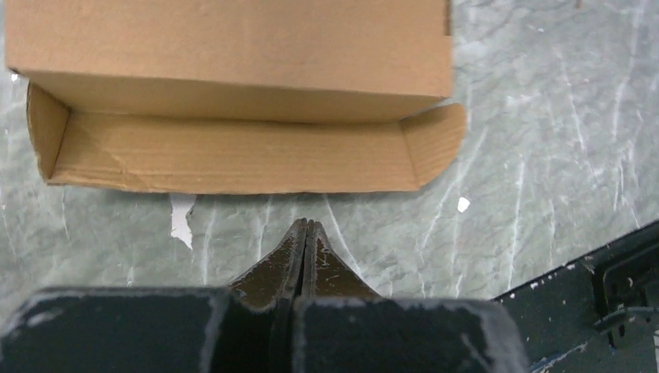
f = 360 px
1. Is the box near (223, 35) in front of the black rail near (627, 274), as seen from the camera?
Yes.
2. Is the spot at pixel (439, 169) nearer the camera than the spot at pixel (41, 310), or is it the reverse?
The spot at pixel (41, 310).
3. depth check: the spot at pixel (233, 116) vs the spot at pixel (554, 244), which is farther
The spot at pixel (554, 244) sits farther back.
